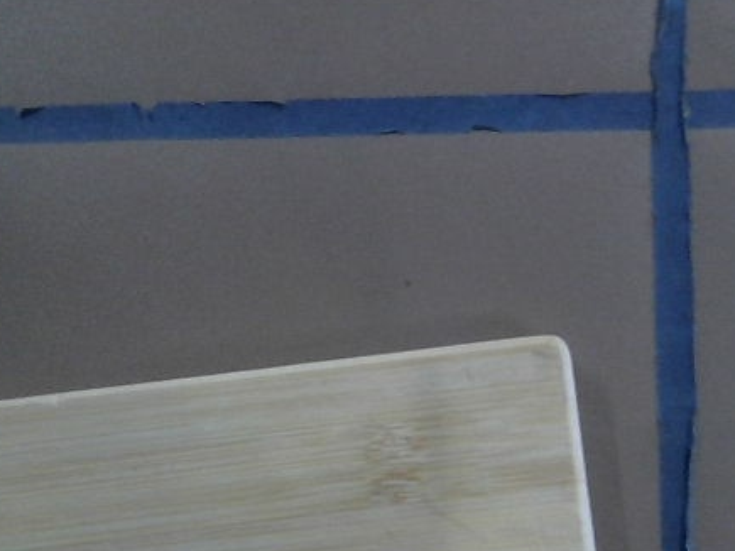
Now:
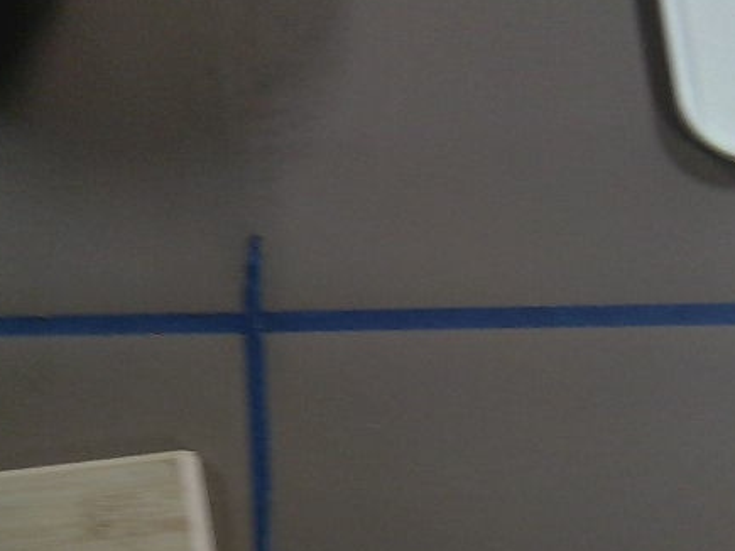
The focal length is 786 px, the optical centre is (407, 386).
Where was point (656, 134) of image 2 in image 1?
out of view
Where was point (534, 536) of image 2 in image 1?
out of view
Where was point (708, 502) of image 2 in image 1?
out of view
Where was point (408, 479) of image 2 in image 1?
out of view
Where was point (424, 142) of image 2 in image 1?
out of view
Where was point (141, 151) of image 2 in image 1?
out of view
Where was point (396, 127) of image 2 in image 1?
out of view
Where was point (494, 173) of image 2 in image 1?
out of view
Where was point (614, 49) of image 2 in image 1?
out of view
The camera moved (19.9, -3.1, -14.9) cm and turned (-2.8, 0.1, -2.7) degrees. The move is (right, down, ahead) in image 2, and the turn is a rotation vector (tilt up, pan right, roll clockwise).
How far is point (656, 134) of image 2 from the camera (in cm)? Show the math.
Same point in image 1: out of view, so can't triangulate
Depth by eye ≈ 34.5 cm
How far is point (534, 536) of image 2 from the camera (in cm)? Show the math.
Same point in image 1: out of view, so can't triangulate
Depth by eye ≈ 34.1 cm
